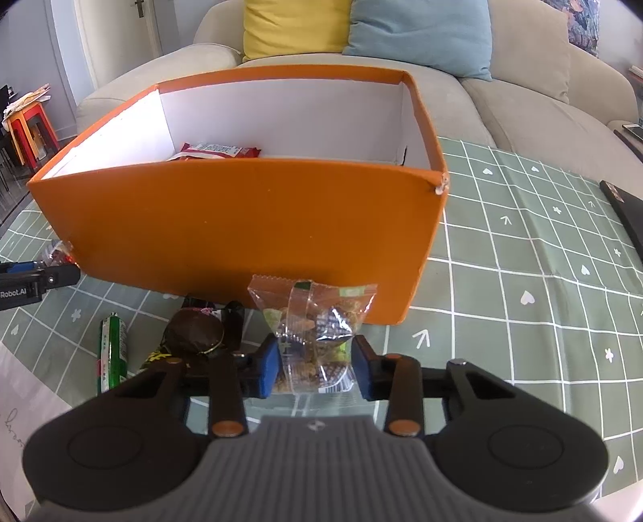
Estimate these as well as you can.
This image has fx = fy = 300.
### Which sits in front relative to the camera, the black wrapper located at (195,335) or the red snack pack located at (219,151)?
The black wrapper.

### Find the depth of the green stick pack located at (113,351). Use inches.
Approx. 6.5 inches.

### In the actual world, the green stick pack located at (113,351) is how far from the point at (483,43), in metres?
Approx. 1.034 metres.

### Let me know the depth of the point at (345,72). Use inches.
Approx. 10.0 inches.

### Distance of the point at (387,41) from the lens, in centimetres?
Approx. 65.8 centimetres.

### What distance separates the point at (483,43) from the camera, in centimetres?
Approx. 58.1 centimetres.

